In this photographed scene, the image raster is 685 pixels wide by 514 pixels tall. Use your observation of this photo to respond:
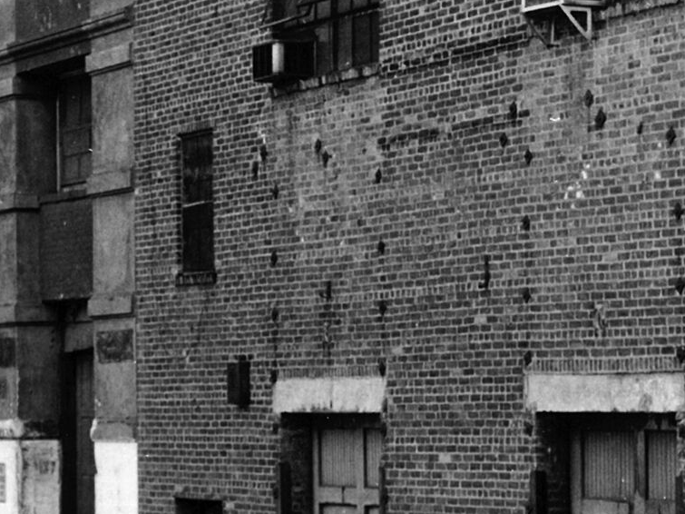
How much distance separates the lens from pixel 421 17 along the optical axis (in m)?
17.7

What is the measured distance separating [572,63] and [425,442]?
3.13 m

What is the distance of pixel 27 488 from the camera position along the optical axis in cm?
2400

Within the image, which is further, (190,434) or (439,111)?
(190,434)

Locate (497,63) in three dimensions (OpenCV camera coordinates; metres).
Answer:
(1.06, -1.33, 16.78)

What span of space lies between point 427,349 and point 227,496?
3370mm

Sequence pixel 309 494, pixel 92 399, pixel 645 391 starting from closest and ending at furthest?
pixel 645 391, pixel 309 494, pixel 92 399

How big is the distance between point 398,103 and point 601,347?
3087 mm

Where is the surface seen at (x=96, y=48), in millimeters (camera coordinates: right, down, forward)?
(-2289, -1936, 22544)

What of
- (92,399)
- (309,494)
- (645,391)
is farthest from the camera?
(92,399)

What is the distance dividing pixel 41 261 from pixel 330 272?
5927 millimetres

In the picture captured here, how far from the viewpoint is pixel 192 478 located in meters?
20.7

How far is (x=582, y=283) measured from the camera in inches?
624

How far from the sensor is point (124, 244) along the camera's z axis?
22.0 metres

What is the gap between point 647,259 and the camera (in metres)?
15.3

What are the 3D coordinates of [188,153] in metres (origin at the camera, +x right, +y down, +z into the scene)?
(-1.34, -0.90, 21.01)

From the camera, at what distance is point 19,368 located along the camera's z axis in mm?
23844

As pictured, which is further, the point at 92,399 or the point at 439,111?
the point at 92,399

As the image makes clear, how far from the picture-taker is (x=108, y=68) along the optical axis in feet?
73.2

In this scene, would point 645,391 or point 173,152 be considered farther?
point 173,152

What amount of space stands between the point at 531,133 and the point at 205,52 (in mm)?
5013

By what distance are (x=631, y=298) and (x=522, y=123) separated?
68.0 inches

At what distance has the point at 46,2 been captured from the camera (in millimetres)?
23550
